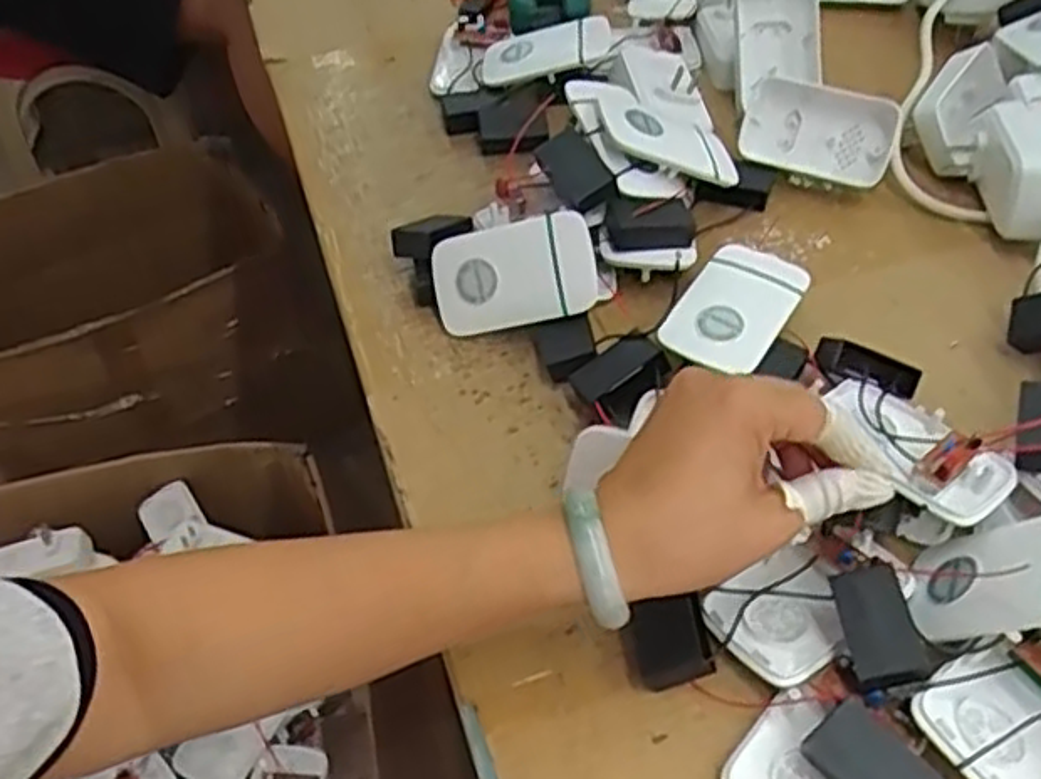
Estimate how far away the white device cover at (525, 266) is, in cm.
55.6
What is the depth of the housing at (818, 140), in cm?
65.6
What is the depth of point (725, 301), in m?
0.54
